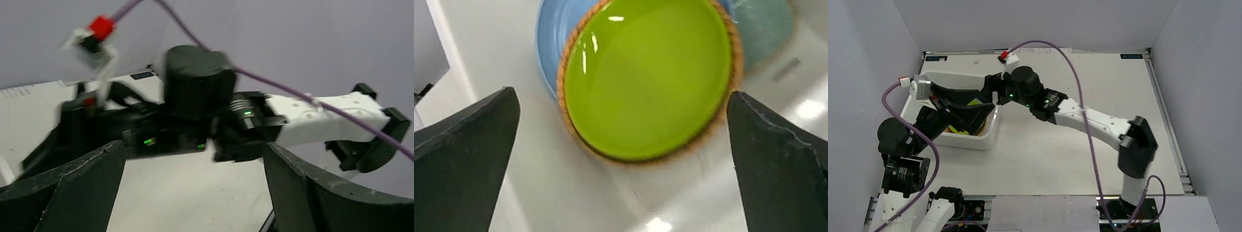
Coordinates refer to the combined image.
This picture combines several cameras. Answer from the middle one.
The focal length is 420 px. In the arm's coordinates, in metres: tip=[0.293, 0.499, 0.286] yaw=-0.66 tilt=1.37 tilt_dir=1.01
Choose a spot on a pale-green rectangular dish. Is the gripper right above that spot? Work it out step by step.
Pale-green rectangular dish: at (762, 7)
Going straight down, the gripper lands at: (755, 195)
Gap right in the image ≈ 0.033 m
Gap up in the image ≈ 0.152 m
Image right, in the arm's axes = (cos(yaw), sin(yaw)) = (cos(-0.66), sin(-0.66)) = (0.790, -0.613)
Image up, in the arm's axes = (-sin(yaw), cos(yaw)) = (0.613, 0.790)
Move = gap right × image right + gap up × image up = 0.033 × (0.790, -0.613) + 0.152 × (0.613, 0.790) = (0.119, 0.100) m
New position = tip + move = (0.293, 0.499) + (0.119, 0.100) = (0.412, 0.599) m
Length of the move = √(0.119² + 0.100²) = 0.155 m
Lined up (within 0.02 m)? 0.155 ≥ 0.02, so no
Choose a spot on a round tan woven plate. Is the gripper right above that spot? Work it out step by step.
Round tan woven plate: at (737, 56)
Going straight down, the gripper lands at: (755, 195)
Gap right in the image ≈ 0.011 m (measured parallel to the ground, though from here the point appears left of the landing spot)
Gap up in the image ≈ 0.096 m
Image right, in the arm's axes = (cos(yaw), sin(yaw)) = (cos(-0.66), sin(-0.66)) = (0.790, -0.613)
Image up, in the arm's axes = (-sin(yaw), cos(yaw)) = (0.613, 0.790)
Move = gap right × image right + gap up × image up = 0.011 × (0.790, -0.613) + 0.096 × (0.613, 0.790) = (0.068, 0.069) m
New position = tip + move = (0.293, 0.499) + (0.068, 0.069) = (0.361, 0.568) m
Length of the move = √(0.068² + 0.069²) = 0.097 m
Lined up (within 0.02 m)? 0.097 ≥ 0.02, so no
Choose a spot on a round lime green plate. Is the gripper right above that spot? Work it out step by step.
Round lime green plate: at (650, 68)
Going straight down, the gripper lands at: (755, 195)
Gap right in the image ≈ -0.062 m
Gap up in the image ≈ 0.096 m
Image right, in the arm's axes = (cos(yaw), sin(yaw)) = (cos(-0.66), sin(-0.66)) = (0.790, -0.613)
Image up, in the arm's axes = (-sin(yaw), cos(yaw)) = (0.613, 0.790)
Move = gap right × image right + gap up × image up = -0.062 × (0.790, -0.613) + 0.096 × (0.613, 0.790) = (0.010, 0.114) m
New position = tip + move = (0.293, 0.499) + (0.010, 0.114) = (0.303, 0.613) m
Length of the move = √(0.010² + 0.114²) = 0.114 m
Lined up (within 0.02 m)? 0.114 ≥ 0.02, so no
